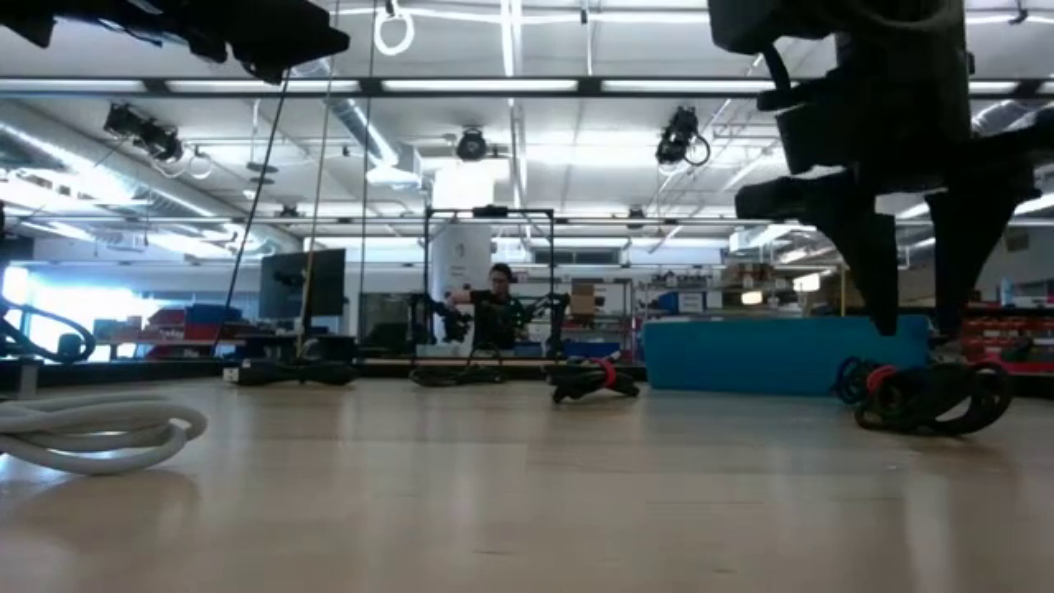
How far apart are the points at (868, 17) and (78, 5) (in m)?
0.480
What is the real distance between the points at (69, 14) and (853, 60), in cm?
49.2
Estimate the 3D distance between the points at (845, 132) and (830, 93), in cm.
6.7
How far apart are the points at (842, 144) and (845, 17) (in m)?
0.071
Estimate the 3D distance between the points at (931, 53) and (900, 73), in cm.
1.2
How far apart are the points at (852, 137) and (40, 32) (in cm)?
51.2
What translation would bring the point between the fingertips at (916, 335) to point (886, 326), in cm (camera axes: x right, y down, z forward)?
-1.0, -0.4, 0.8
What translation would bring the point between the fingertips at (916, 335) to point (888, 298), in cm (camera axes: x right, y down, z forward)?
-0.7, -1.9, 1.2
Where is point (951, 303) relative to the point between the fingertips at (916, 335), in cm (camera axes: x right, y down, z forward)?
0.2, -1.7, -2.0
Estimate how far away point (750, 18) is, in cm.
25.0
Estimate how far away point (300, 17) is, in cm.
34.9
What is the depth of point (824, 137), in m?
0.243
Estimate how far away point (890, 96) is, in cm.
22.0
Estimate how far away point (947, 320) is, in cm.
26.8
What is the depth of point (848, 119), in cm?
23.2
